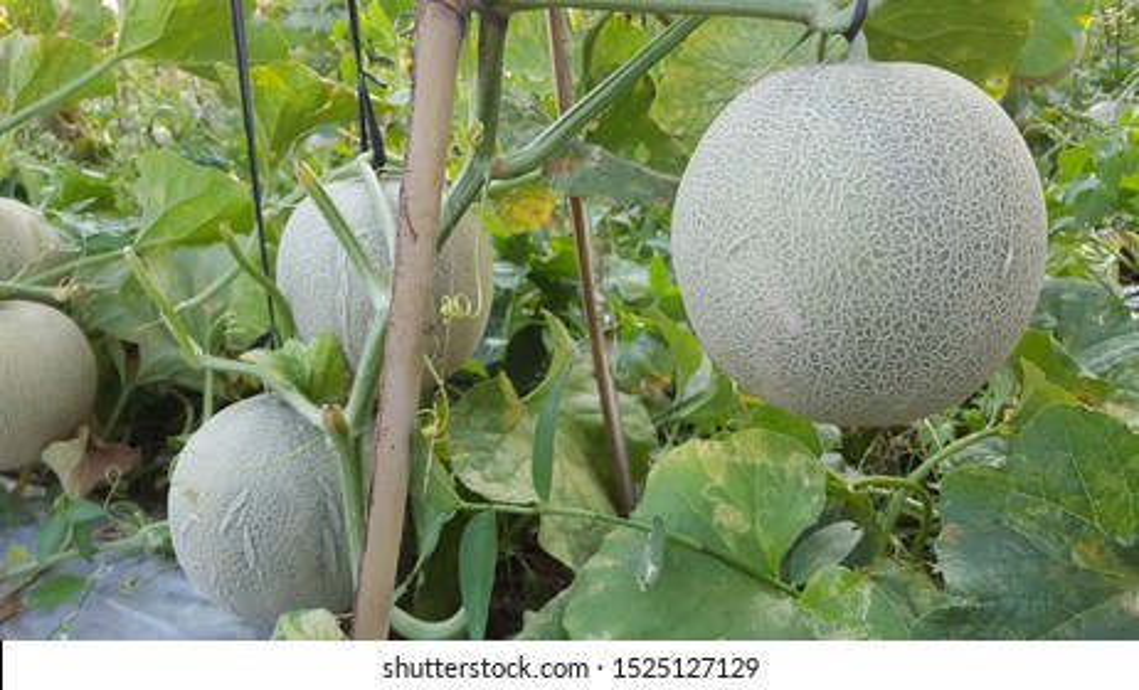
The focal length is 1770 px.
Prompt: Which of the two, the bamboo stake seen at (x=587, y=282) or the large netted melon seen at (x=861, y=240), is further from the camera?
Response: The bamboo stake

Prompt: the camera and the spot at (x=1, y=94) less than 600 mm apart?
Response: No

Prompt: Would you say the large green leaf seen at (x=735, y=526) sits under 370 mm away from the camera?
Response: No

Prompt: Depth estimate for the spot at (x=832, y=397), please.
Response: 749 mm

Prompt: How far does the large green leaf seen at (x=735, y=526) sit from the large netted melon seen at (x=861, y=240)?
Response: 180 mm

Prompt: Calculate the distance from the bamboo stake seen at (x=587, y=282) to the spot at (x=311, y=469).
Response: 178 mm

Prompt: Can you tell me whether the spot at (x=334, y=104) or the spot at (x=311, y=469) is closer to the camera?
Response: The spot at (x=311, y=469)

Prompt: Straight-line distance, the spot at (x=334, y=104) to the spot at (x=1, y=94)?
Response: 272 mm

